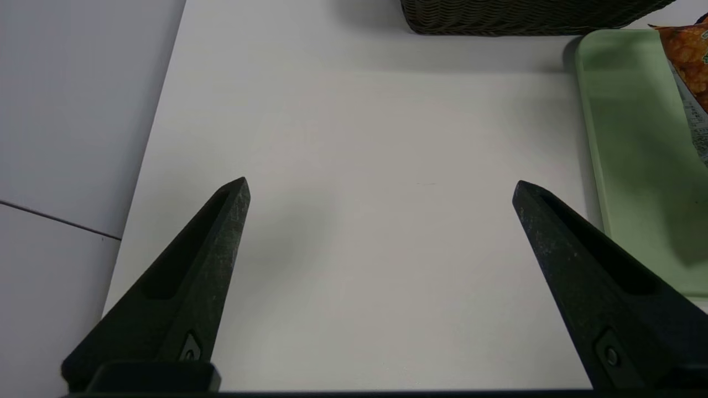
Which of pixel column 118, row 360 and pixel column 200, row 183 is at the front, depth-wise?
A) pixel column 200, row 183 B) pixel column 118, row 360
B) pixel column 118, row 360
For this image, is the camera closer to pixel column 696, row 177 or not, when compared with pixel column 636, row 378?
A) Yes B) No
B) No
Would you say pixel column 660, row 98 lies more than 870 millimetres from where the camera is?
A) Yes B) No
B) No
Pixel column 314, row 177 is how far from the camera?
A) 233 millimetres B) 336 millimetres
B) 336 millimetres
